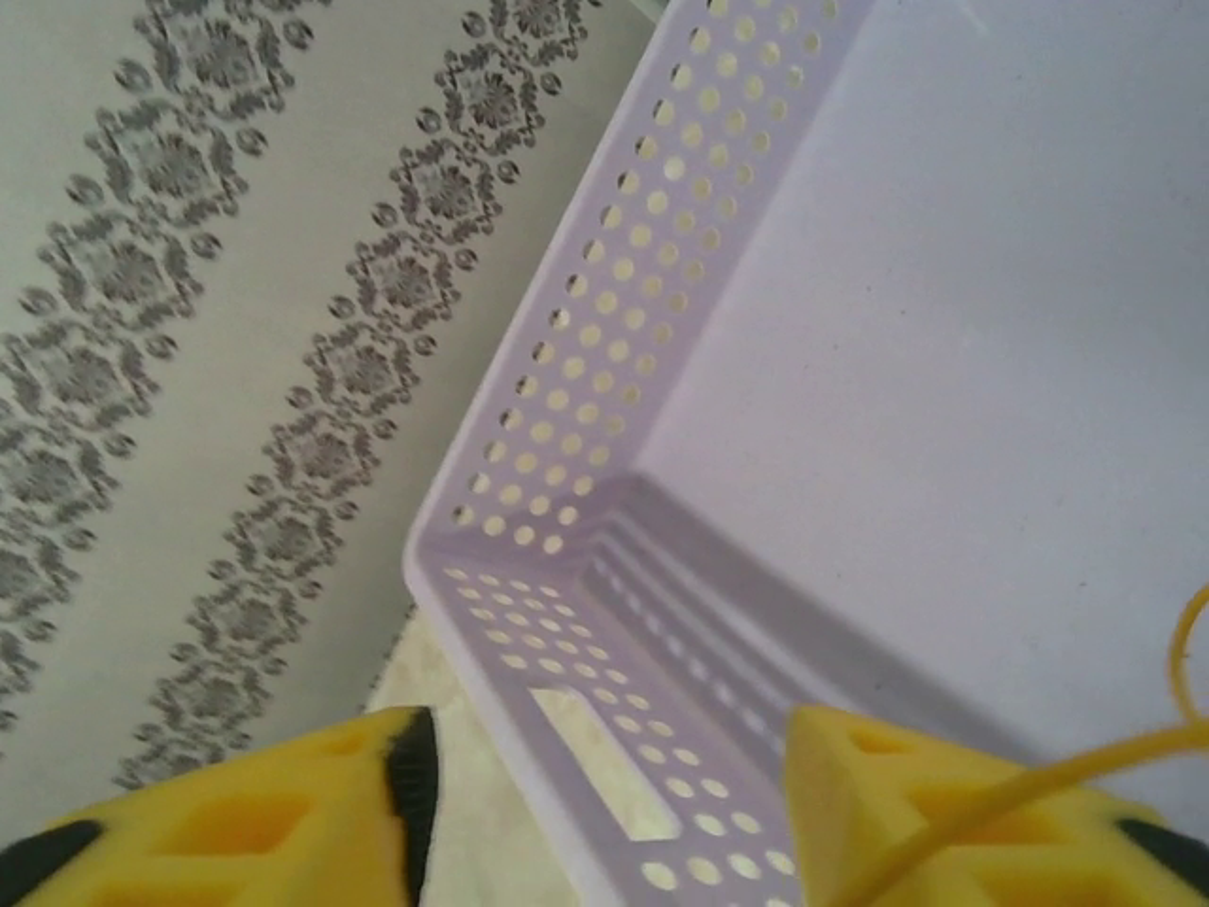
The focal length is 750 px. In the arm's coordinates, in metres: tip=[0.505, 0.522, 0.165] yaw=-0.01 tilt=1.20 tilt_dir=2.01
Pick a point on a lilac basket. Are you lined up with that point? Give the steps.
Lilac basket: pixel (837, 426)
Spot straight below the gripper: (1056, 816)
Gap right in the picture: about -0.033 m
Gap up in the picture: about 0.127 m
Picture right, in the arm's axes = (cos(yaw), sin(yaw)) = (cos(-0.01), sin(-0.01)) = (1.000, -0.010)
Picture up, in the arm's axes = (-sin(yaw), cos(yaw)) = (0.010, 1.000)
Move = gap right * picture right + gap up * picture up = -0.033 * (1.000, -0.010) + 0.127 * (0.010, 1.000) = (-0.032, 0.127) m
New position = tip + move = (0.505, 0.522) + (-0.032, 0.127) = (0.473, 0.649) m
Distance to move = sqrt((-0.032)^2 + 0.127^2) = 0.131 m
Lined up (within 0.02 m)? 0.131 >= 0.02, so no
